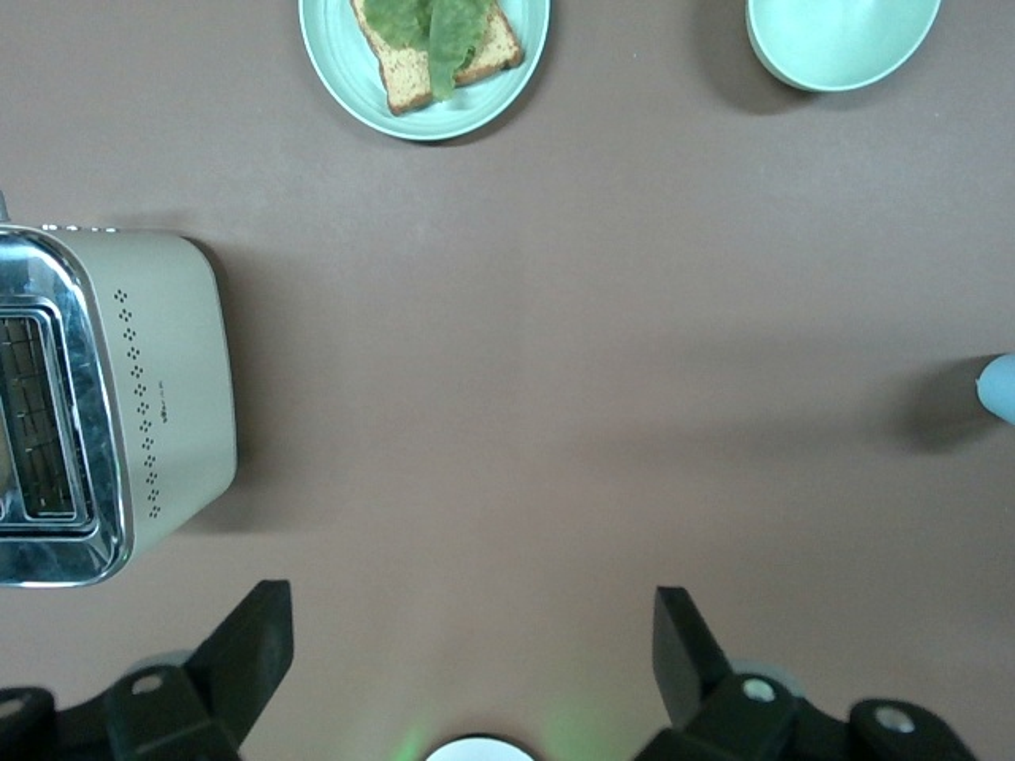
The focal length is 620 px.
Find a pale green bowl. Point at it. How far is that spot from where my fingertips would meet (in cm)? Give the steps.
Where the fingertips would meet: at (473, 619), depth ≈ 16.4 cm
Pale green bowl: at (841, 38), depth ≈ 48.0 cm
Forward = object depth - fingertip depth = 48.0 - 16.4 = 31.6 cm
Right of the fingertips ≈ 27.0 cm
Down from the fingertips ≈ -33.7 cm
Total distance = √(forward² + right² + down²) = √(31.6² + 27.0² + (-33.7)²) = 53.5 cm
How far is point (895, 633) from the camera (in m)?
0.60
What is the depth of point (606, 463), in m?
0.58
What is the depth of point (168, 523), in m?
0.48
